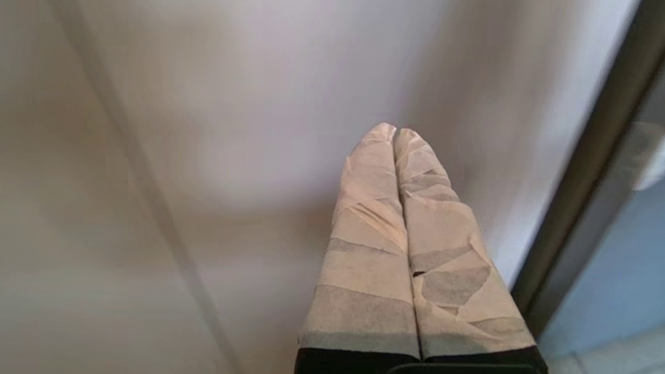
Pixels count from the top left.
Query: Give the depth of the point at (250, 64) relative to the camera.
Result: 15.4in
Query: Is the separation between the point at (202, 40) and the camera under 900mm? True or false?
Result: true
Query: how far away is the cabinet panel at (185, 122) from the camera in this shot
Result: 16.3in
